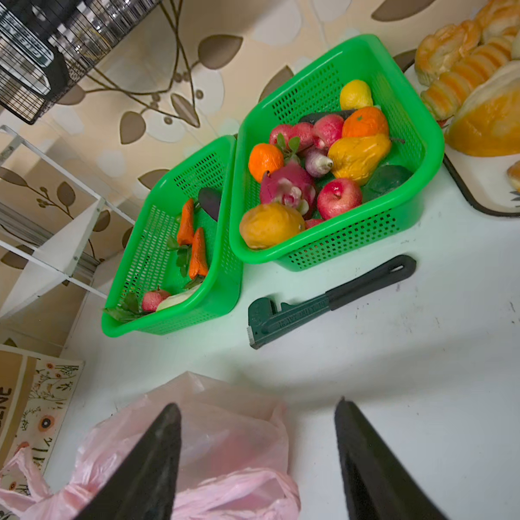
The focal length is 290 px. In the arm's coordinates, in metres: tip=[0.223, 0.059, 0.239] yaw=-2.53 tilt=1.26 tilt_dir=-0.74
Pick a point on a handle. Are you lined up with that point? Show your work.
Handle: pixel (397, 269)
Going straight down, the gripper lands at: (414, 482)
Error right in the image ≈ 0.047 m, after correcting for the viewing angle (in raw pixels, the point is left of the landing spot)
Error up in the image ≈ 0.180 m
Image right, in the arm's axes = (cos(yaw), sin(yaw)) = (cos(-2.53), sin(-2.53)) = (-0.819, -0.574)
Image up, in the arm's axes = (-sin(yaw), cos(yaw)) = (0.574, -0.819)
Move = error right × image right + error up × image up = 0.047 × (-0.819, -0.574) + 0.180 × (0.574, -0.819) = (0.065, -0.174) m
Target = tip + move = (0.223, 0.059) + (0.065, -0.174) = (0.288, -0.115) m
Distance to move = √(0.065² + (-0.174)²) = 0.186 m
Lined up (within 0.02 m)? 0.186 ≥ 0.02, so no
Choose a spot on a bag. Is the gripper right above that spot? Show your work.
Bag: pixel (235, 482)
Going straight down, the gripper lands at: (414, 482)
Error right in the image ≈ -0.087 m
Error up in the image ≈ -0.005 m
Image right, in the arm's axes = (cos(yaw), sin(yaw)) = (cos(-2.53), sin(-2.53)) = (-0.819, -0.574)
Image up, in the arm's axes = (-sin(yaw), cos(yaw)) = (0.574, -0.819)
Move = error right × image right + error up × image up = -0.087 × (-0.819, -0.574) + (-0.005) × (0.574, -0.819) = (0.068, 0.054) m
Target = tip + move = (0.223, 0.059) + (0.068, 0.054) = (0.291, 0.113) m
Distance to move = √(0.068² + 0.054²) = 0.087 m
Lined up (within 0.02 m)? 0.087 ≥ 0.02, so no
